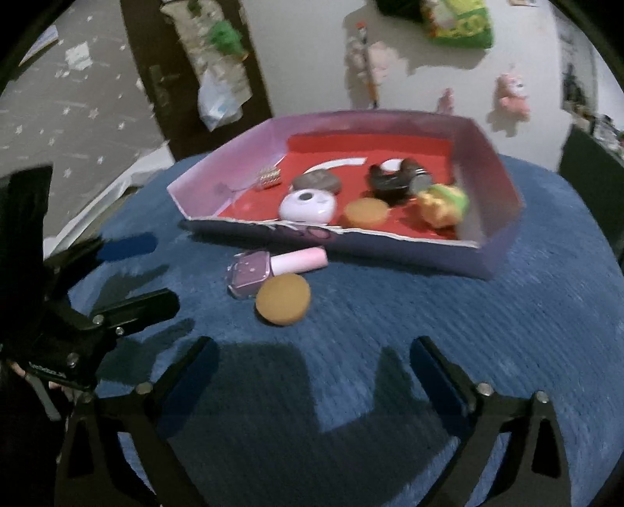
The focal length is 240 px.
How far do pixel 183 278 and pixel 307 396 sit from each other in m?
0.17

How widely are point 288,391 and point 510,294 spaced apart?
0.17 m

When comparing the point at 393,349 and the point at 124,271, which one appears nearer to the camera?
the point at 393,349

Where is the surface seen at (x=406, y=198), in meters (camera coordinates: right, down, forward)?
(0.091, -0.070, 0.213)

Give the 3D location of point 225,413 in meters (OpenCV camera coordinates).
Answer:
(-0.055, 0.090, 0.123)

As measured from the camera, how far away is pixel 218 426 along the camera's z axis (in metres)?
0.12

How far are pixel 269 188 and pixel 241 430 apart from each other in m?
0.27

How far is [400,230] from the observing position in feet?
0.64

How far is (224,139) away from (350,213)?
1.16 m

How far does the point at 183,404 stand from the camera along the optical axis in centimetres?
7.2

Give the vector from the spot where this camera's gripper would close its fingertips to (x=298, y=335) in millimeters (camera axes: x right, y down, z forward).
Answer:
(-10, 6, 23)

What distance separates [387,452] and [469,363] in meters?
0.07

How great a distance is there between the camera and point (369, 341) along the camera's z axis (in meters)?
0.14

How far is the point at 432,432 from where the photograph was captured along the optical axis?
0.09m

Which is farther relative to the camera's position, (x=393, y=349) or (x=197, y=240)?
(x=197, y=240)

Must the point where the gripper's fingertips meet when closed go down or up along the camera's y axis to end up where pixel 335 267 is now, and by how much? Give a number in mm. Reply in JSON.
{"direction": "up", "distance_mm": 39}

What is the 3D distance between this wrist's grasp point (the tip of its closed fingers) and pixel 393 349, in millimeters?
49

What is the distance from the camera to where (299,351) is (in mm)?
145

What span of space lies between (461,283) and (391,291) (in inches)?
2.16

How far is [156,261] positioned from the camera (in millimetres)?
250

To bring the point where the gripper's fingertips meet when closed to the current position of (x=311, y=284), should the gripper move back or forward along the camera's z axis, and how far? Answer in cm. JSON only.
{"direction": "forward", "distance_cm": 5.0}

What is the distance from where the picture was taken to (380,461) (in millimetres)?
90

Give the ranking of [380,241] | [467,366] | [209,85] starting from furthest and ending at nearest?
[209,85], [380,241], [467,366]

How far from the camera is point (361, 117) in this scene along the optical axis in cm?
28.3

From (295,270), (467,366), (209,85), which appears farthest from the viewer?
(209,85)

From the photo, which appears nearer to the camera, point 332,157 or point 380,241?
point 380,241

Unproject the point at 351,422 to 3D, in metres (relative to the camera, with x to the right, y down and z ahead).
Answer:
(0.021, 0.082, 0.109)
